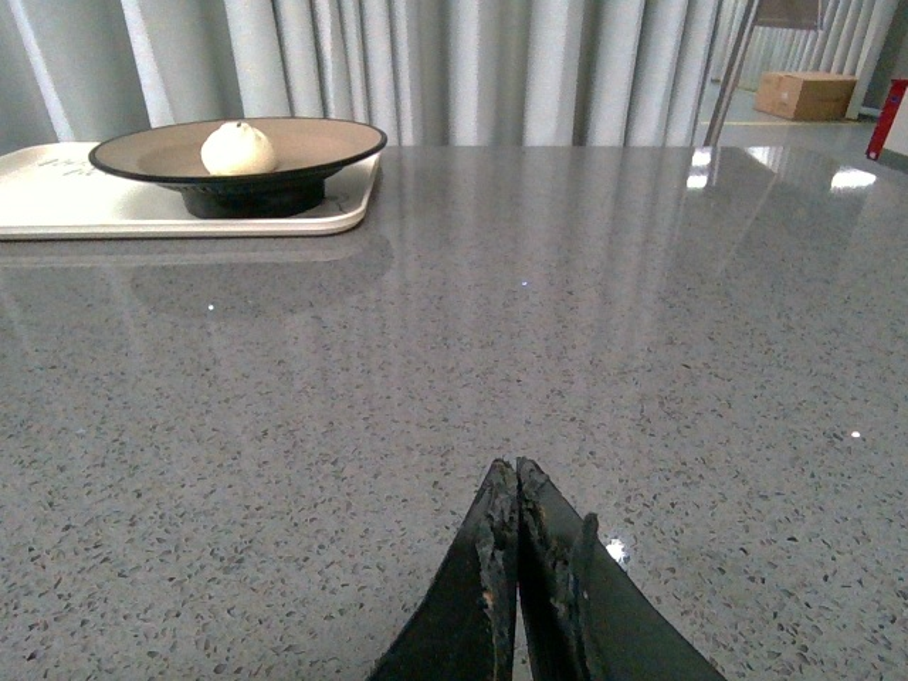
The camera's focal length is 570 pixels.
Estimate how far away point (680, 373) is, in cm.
26.2
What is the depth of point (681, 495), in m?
0.196
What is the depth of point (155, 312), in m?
0.314
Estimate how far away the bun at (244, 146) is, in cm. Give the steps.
Actual size ≈ 5.5 cm
Edge pixels: (200, 150), (271, 145)
Apparent size = √((271 − 200)² + (150 − 145)²) = 71 px
Distance = focal length × actual size / apparent size = 570 × 5.5 / 71 = 44.2 cm
